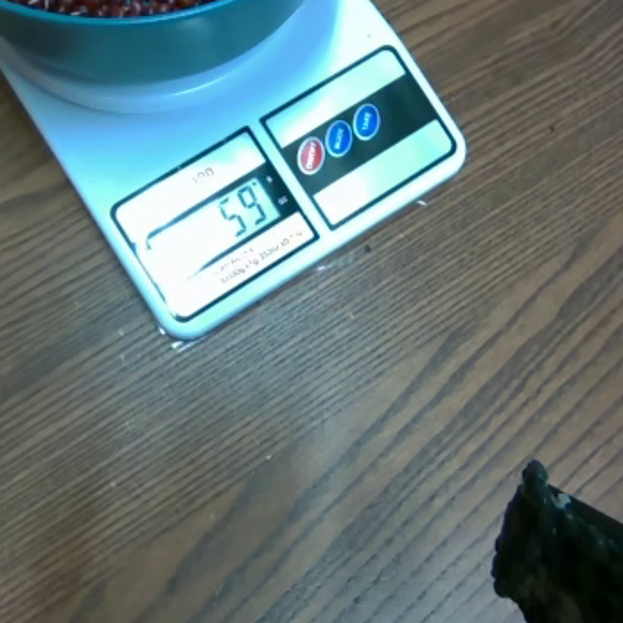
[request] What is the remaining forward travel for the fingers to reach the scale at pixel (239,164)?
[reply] 16.8 centimeters along the approach axis.
